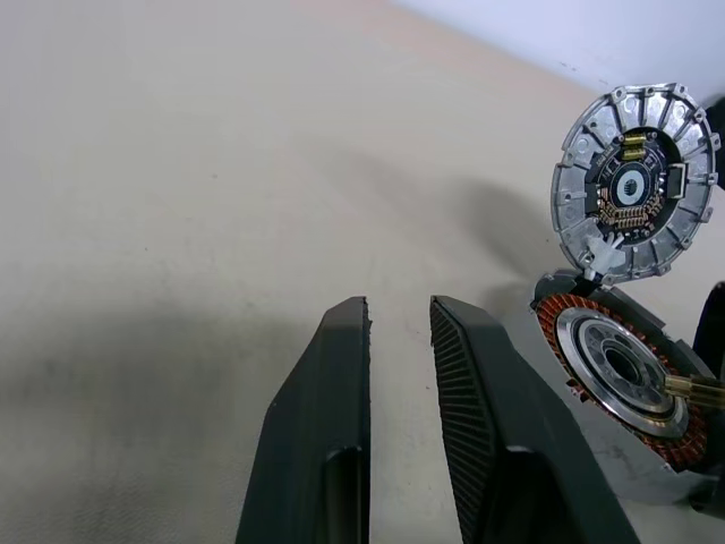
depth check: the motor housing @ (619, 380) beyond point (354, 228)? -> No
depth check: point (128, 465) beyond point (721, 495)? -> No
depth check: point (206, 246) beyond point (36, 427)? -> Yes
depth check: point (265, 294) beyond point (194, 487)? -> Yes
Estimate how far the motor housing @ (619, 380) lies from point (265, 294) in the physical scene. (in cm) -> Around 13.2 cm
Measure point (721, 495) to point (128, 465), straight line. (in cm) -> Around 17.5 cm
